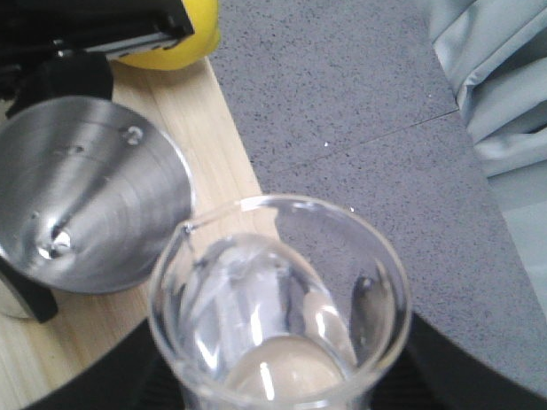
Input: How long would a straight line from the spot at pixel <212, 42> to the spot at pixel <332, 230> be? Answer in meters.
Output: 0.172 m.
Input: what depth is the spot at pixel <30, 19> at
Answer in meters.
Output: 0.126 m.
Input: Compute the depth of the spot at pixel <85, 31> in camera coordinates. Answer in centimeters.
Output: 14.9 cm.
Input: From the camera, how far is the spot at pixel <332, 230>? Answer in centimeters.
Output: 10.6 cm.
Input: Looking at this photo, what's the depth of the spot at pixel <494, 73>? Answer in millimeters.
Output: 457 mm.
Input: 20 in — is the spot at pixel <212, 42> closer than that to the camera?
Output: Yes.
